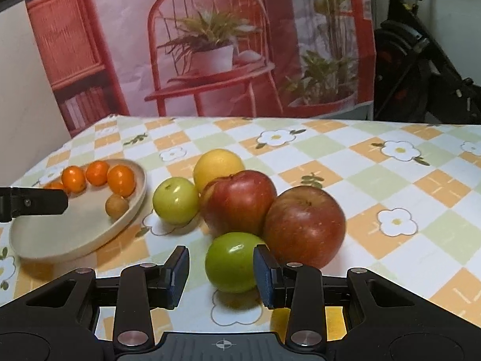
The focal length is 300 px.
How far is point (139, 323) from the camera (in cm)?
6.4
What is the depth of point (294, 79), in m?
1.026
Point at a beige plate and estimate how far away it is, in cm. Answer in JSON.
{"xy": [36, 242], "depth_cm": 30.4}
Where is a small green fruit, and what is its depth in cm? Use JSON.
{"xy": [232, 262], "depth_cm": 18.4}
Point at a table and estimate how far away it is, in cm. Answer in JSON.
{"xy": [431, 183], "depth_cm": 26.4}
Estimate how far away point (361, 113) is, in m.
1.193
